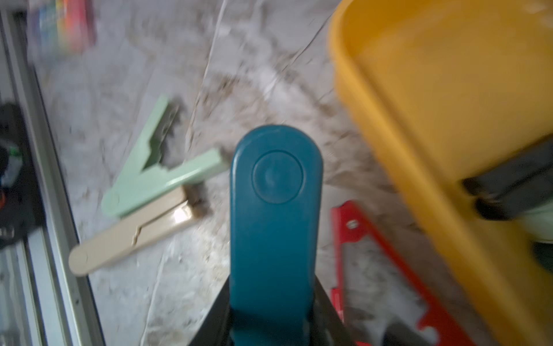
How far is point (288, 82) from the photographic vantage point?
239 millimetres

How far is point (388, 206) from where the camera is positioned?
0.194 metres

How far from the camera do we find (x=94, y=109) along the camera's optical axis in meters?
0.276

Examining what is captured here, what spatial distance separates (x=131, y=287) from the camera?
0.217 metres

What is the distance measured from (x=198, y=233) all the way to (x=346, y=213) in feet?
0.520

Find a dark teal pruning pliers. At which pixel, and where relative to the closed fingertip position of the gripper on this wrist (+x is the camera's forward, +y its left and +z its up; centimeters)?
[275, 215], offset (-2.9, 0.0, 3.7)

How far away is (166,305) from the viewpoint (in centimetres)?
20.7

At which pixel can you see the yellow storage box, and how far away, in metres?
(434, 90), 0.207 metres

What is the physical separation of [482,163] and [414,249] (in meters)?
0.101

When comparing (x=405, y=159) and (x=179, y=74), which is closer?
(x=405, y=159)

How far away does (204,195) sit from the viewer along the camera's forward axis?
225 mm

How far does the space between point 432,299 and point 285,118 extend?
0.705 feet

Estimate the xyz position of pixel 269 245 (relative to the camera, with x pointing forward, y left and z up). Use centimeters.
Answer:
(6.7, 0.1, -2.4)

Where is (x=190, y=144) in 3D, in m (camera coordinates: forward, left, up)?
(0.242, 0.103, 0.031)

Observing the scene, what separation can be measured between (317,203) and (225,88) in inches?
9.02

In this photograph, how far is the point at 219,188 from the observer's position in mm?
224

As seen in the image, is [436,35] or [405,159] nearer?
[405,159]

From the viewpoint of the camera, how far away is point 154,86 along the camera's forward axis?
0.881 feet

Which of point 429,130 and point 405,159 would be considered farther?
point 429,130
